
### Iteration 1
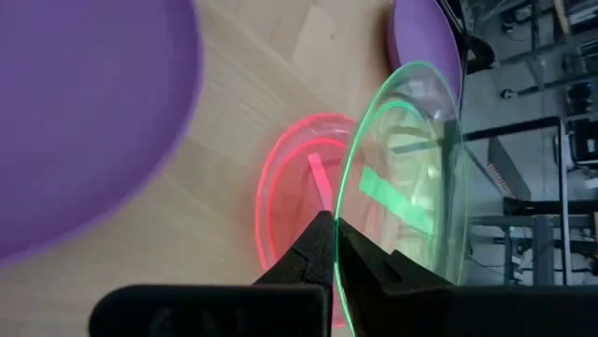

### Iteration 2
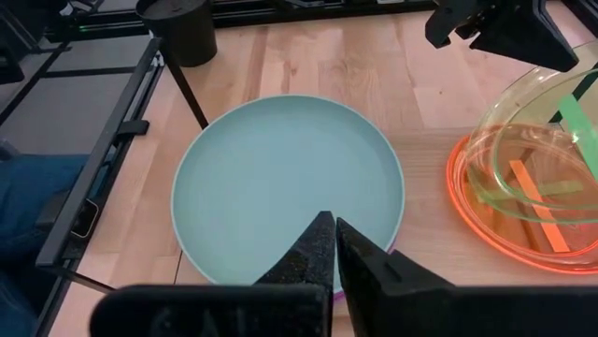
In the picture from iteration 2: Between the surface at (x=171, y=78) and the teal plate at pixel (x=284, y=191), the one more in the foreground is the teal plate at pixel (x=284, y=191).
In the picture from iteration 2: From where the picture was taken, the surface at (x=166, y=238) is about 0.3m away.
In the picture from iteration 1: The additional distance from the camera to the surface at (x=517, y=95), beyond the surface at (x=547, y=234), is 1.2m.
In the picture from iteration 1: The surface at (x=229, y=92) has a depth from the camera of 0.2m.
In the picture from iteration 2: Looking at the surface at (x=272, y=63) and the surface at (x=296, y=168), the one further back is the surface at (x=272, y=63).
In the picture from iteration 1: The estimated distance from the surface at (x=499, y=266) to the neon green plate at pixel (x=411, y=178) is 2.8m.
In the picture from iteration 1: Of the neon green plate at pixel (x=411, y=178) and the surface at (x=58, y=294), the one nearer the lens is the surface at (x=58, y=294).
